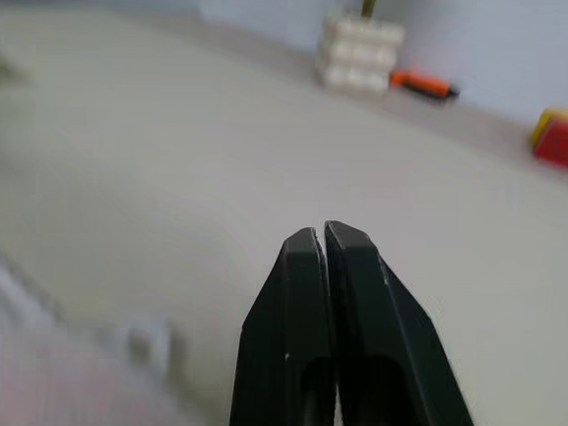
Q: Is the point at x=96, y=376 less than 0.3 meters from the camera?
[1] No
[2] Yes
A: [2] Yes
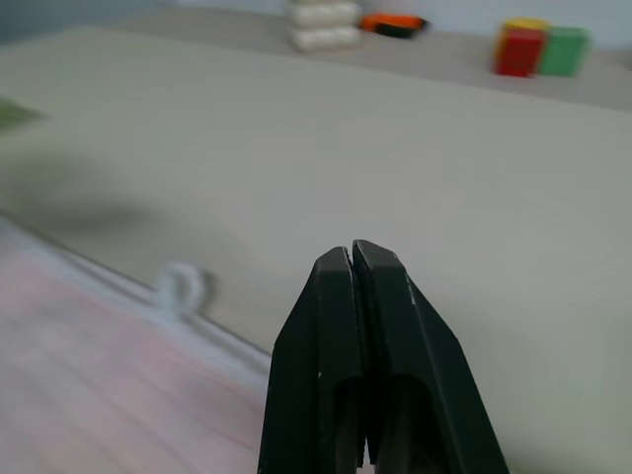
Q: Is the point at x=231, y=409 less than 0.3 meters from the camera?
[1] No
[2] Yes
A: [2] Yes
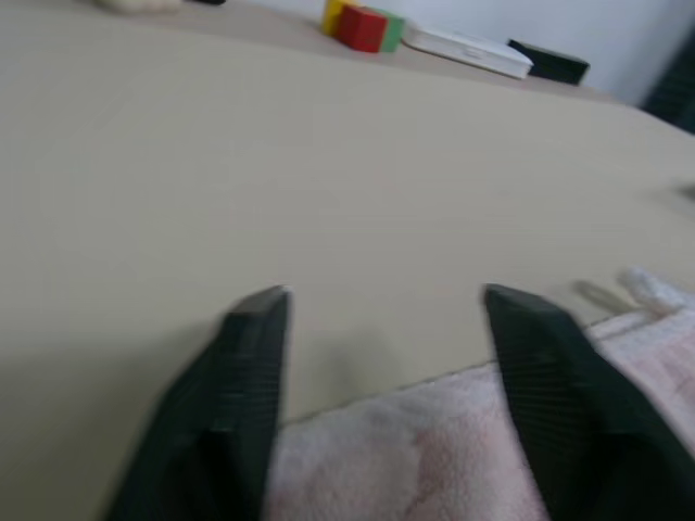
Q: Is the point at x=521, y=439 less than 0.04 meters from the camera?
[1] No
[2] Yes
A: [1] No
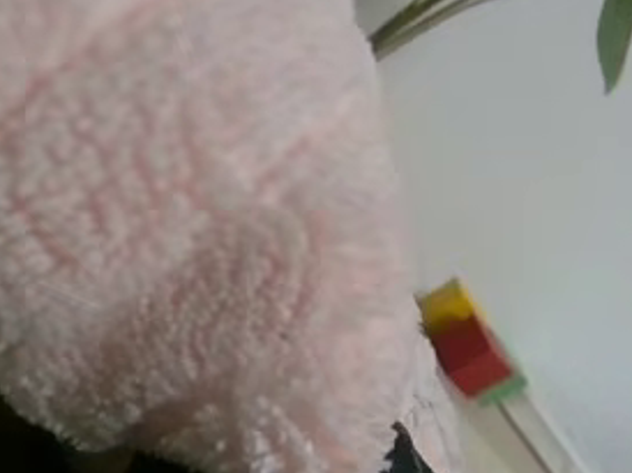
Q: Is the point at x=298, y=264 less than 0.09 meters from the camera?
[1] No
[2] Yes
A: [2] Yes
